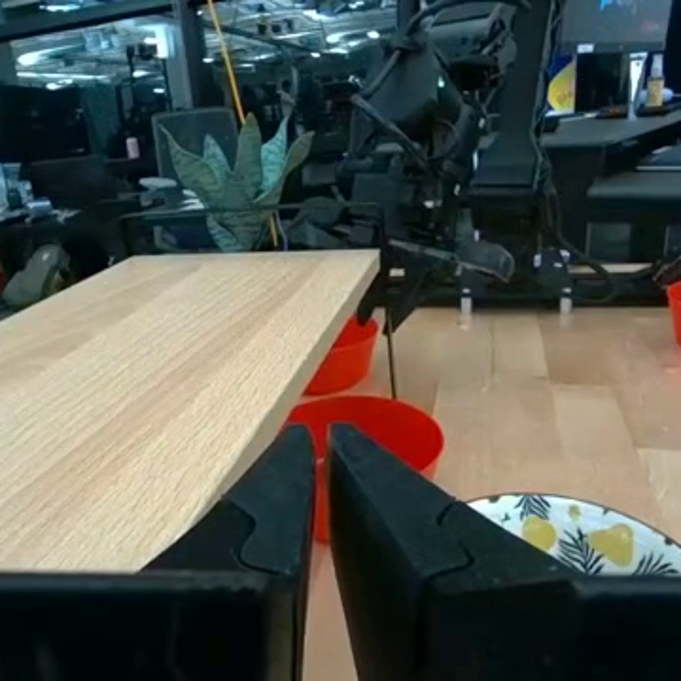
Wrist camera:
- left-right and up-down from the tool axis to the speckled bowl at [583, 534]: right 14.3 centimeters; down 13.0 centimeters
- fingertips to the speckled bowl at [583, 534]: 24.4 centimeters
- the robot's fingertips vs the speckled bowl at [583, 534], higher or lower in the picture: higher
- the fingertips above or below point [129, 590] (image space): above
